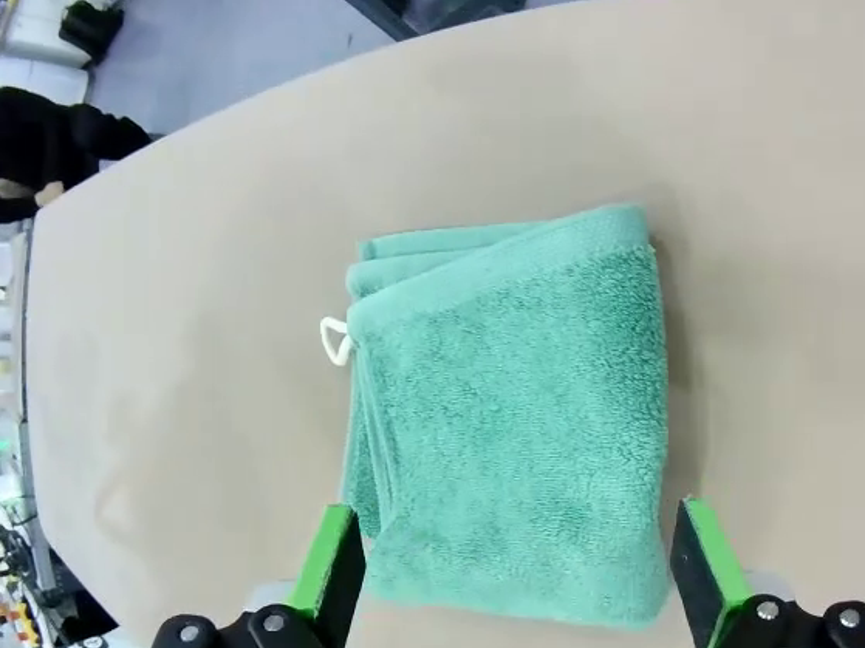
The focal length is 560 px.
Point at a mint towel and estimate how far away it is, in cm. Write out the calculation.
Location: (519, 436)
Opposite edges: (503, 224), (506, 614)
Span in pixels = √((506 − 503)² + (614 − 224)²) = 390 px
Physical span ≈ 18.9 cm
Depth = focal length × physical span / span in pixels = 560 × 18.9 / 390 = 27.1 cm
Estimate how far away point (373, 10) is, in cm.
111.9
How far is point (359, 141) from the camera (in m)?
0.330
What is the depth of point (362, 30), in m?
1.489
